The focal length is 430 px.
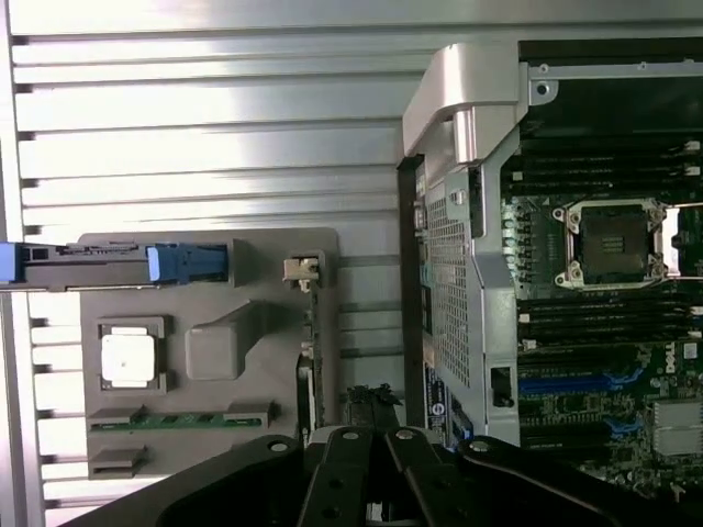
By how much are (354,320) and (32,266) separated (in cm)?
23.6

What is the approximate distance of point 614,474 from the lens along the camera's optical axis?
370 mm

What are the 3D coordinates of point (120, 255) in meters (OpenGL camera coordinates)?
(-0.117, 0.007, -0.217)

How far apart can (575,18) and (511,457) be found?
0.41 m

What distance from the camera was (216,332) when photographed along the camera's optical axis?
0.23 meters

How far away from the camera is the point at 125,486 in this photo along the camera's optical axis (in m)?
0.38

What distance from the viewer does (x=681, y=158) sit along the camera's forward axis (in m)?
0.35

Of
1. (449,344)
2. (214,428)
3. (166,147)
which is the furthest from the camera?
(166,147)

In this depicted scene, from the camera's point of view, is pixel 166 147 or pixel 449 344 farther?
pixel 166 147

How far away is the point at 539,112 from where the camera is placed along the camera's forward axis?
0.28 metres

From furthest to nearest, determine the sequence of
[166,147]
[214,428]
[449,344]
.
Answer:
[166,147], [214,428], [449,344]

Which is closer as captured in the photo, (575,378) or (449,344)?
(449,344)

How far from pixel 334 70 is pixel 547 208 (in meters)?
0.21

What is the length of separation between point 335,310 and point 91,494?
0.889ft

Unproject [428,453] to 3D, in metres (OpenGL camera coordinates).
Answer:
(0.018, -0.042, -0.099)

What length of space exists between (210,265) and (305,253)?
7.3 cm

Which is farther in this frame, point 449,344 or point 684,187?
point 684,187

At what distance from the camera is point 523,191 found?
1.170 feet

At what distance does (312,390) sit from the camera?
11.65 inches

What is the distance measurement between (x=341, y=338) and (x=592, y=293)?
21.7 cm

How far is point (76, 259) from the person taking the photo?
216 mm

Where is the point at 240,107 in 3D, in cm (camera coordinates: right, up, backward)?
(-9.5, 13.8, -36.9)

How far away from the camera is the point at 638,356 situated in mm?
366
